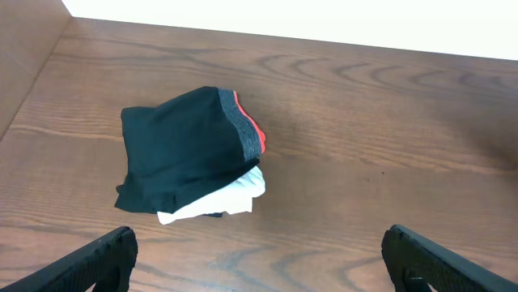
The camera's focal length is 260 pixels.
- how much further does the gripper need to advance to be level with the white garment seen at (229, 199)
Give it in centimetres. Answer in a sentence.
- The remaining forward travel before the fingers are even with the white garment is 31.4 centimetres.
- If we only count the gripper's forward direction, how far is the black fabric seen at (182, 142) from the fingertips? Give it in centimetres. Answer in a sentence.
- To be level with the black fabric seen at (182, 142), the gripper must still advance 33.4 centimetres.
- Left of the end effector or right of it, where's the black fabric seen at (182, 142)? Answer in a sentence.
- In this image, the black fabric seen at (182, 142) sits on the gripper's left.
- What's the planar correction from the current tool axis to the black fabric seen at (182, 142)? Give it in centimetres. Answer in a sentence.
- In the gripper frame, pointing the fingers straight at the black fabric seen at (182, 142) calls for a shift of 13.4 centimetres left and 11.9 centimetres down.
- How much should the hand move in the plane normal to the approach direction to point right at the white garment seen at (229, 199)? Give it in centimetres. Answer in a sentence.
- The sideways and vertical offset from the gripper's axis to the white garment seen at (229, 199) is 5.7 centimetres left and 22.5 centimetres down.
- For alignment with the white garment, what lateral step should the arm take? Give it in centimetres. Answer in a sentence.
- The TCP must translate sideways to align with the white garment, by 5.7 centimetres left.
